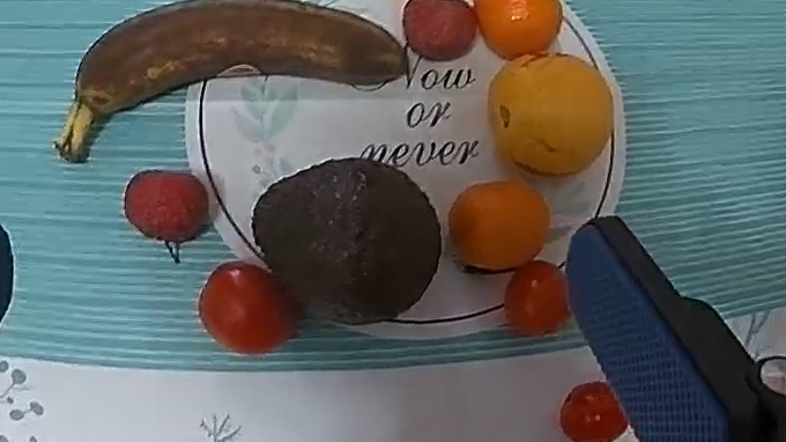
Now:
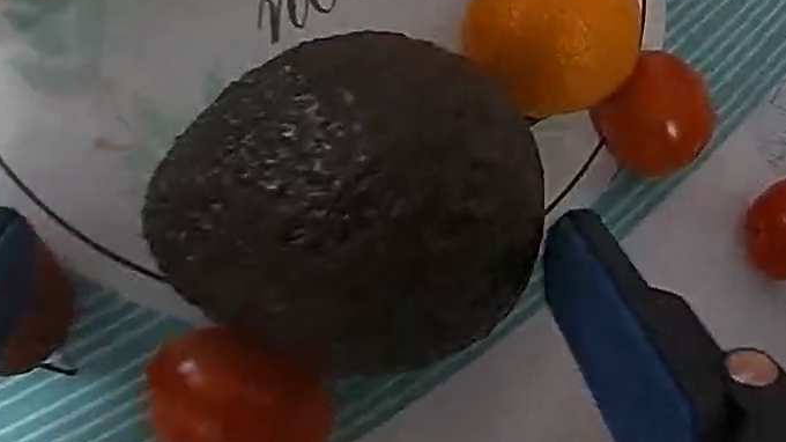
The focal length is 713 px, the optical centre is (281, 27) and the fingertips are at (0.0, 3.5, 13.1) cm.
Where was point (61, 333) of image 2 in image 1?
[182, 242]
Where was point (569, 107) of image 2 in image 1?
[479, 265]
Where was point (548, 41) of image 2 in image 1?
[476, 221]
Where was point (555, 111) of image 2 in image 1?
[473, 262]
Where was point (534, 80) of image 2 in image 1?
[465, 239]
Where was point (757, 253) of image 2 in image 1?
[562, 417]
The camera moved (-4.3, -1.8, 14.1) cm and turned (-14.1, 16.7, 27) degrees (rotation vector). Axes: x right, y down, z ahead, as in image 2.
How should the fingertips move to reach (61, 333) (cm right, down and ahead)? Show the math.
Same point in image 1: (182, 242)
Lens distortion: too large to triangulate
Depth by eye ≈ 13.1 cm
Right of the camera ≈ -4.5 cm
Down from the camera ≈ 6.2 cm
Offset = (right, down, depth) − fingertips = (-4.5, 6.2, 13.1) − (0.0, 3.5, 13.1) = (-4.5, 2.7, 0.0) cm
If I closed now, would that point be between the fingertips? no
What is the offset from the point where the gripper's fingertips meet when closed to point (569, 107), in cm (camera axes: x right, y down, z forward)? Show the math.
Same point in image 1: (479, 265)
Lens distortion: significant, but it mostly cancels in the depth
Corrected for the turn = (479, 265) rotated by (14.1, -16.7, -27) degrees = (309, 21)
Parallax in x = 309 − 569 = -260 px
Pixels from centre = 309 − 281 = 28 px
Depth = (focal length × move right − pixels from centre × move ahead) ÷ parallax = (713 × (-4.3) − 28 × 14.1) ÷ (-260) = (-3065.9 − 394.8) ÷ (-260) = -3460.7 ÷ (-260) = 13.3 cm
Right of the camera ≈ 5.7 cm
Down from the camera ≈ 1.6 cm
Offset = (right, down, depth) − fingertips = (5.7, 1.6, 13.3) − (0.0, 3.5, 13.1) = (5.7, -1.9, 0.2) cm
If I closed now, would that point be between the fingertips? no
